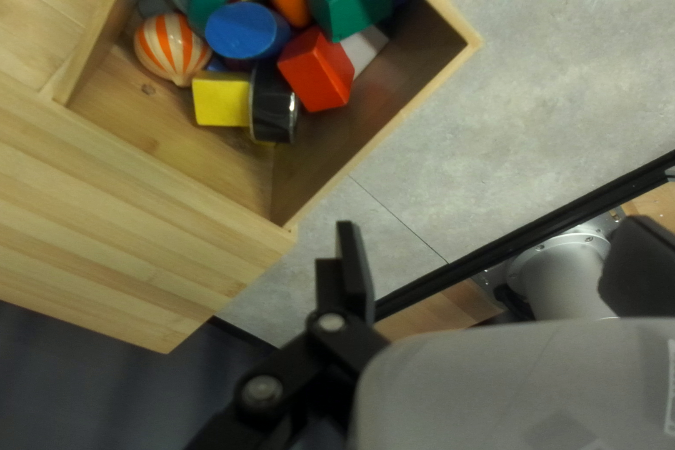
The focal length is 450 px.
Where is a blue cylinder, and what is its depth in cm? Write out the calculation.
Location: (247, 31)
Opposite edges: (205, 27), (291, 36)
Span in the image = √((291 - 205)² + (36 - 27)²) = 86 px
True span ≈ 5.2 cm
Distance from the camera = focal length · true span / span in the image = 450 · 5.2 / 86 = 27.2 cm
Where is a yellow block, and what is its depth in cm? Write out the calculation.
Location: (221, 98)
Opposite edges: (193, 97), (248, 99)
Span in the image = √((248 - 193)² + (99 - 97)²) = 55 px
True span ≈ 3.7 cm
Distance from the camera = focal length · true span / span in the image = 450 · 3.7 / 55 = 30.3 cm
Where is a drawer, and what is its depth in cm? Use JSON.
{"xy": [371, 95], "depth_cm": 28.6}
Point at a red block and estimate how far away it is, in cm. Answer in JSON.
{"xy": [315, 70], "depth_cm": 27.1}
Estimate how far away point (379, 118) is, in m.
0.263
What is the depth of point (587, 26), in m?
0.364
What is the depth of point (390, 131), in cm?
25.5
